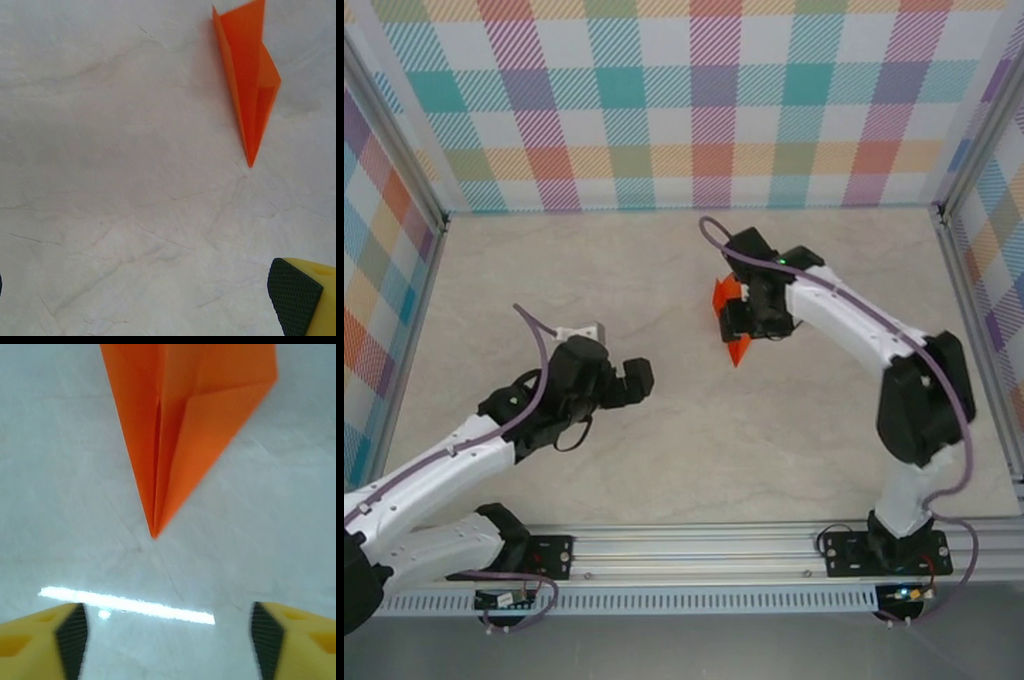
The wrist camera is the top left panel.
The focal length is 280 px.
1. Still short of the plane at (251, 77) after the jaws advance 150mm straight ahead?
Yes.
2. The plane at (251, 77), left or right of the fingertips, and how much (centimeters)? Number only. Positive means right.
+13.4
